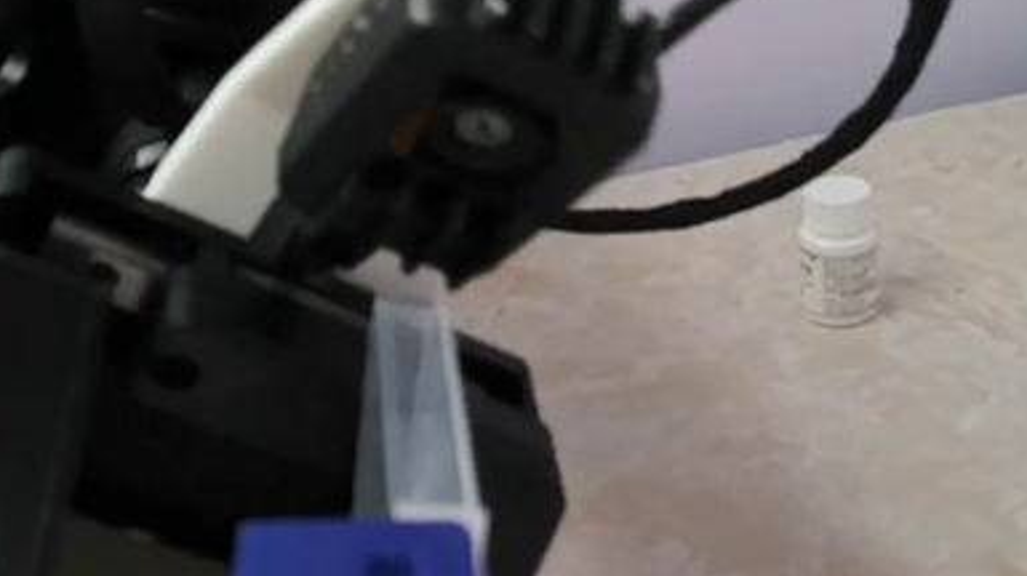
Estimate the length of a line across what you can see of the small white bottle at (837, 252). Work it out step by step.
Real size ≈ 3.2 cm
Endpoints: (801, 252), (876, 252)
Apparent size = 876 − 801 = 75 px
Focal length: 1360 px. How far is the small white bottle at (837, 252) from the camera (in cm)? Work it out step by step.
Distance from the camera = focal length × real size ÷ apparent size = 1360 × 3.2 ÷ 75 = 58.0 cm
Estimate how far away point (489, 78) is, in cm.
16.0
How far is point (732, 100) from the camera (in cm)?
80.8
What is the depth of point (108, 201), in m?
0.203
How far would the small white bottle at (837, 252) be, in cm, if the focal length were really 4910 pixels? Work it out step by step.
Distance from the camera = focal length × real size ÷ apparent size = 4910 × 3.2 ÷ 75 = 209.5 cm
